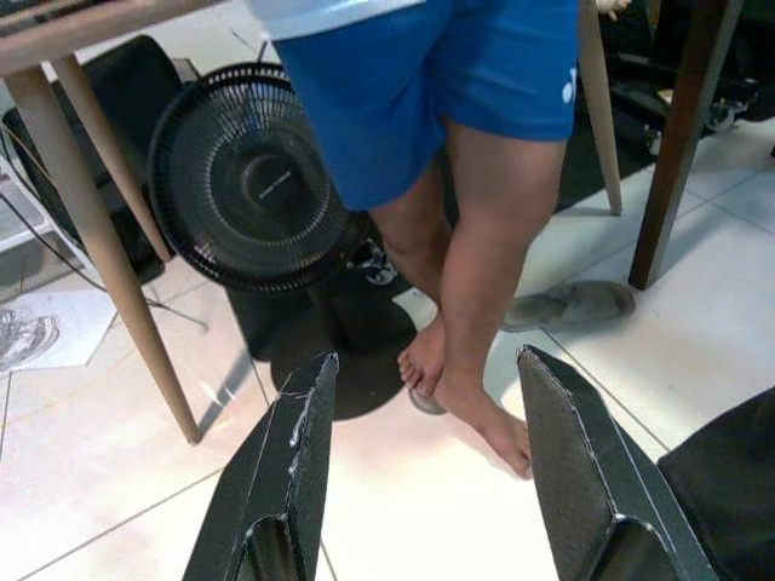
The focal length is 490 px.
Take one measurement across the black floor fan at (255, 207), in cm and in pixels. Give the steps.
Actual size: about 59.5 cm
Endpoints: (187, 89), (371, 409)
Size in pixels = sqrt((371 - 187)^2 + (409 - 89)^2) = 369 px
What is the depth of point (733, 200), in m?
1.124
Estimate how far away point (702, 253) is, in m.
1.031
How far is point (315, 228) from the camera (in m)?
0.726
